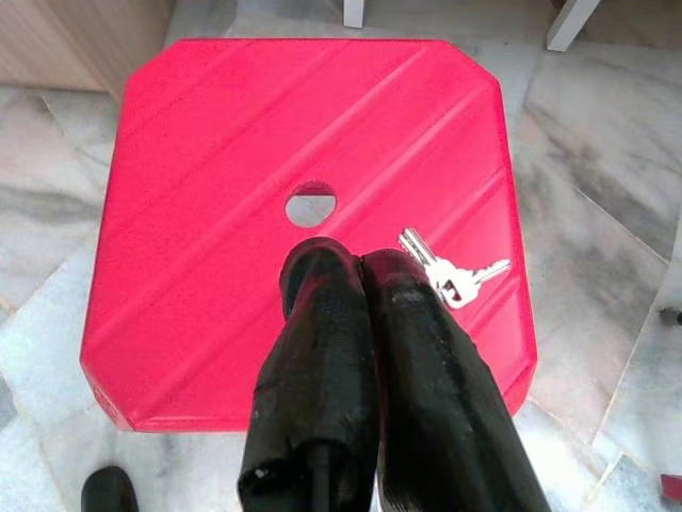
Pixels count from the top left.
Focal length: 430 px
Prompt: Compare the depth of pixel 651,282 and the red plastic stool at 225,213; which is closer to the camera? Answer in JSON.
Response: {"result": "red plastic stool at 225,213"}

Prompt: What depth does the camera see pixel 634,474 at? Measure in centimeters. Answer in JSON.
Response: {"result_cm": 60.9}

Prompt: Relative to pixel 480,318, how far back does pixel 226,91 sit? Measure in centimeters. Answer in JSON.
Response: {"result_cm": 4.5}

Prompt: What distance separates pixel 622,330 from the camera? Measure in centimeters. Answer in JSON.
Response: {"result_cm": 66.3}

Prompt: How much greater is the camera distance to pixel 583,484 than to pixel 234,172? Measure in centimeters. Answer in JSON.
Response: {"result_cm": 34.0}

Prompt: What's the spatial distance between pixel 651,282 and the red plastic stool at 225,213? Measure in centimeters. Answer in JSON.
Response: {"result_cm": 72.5}

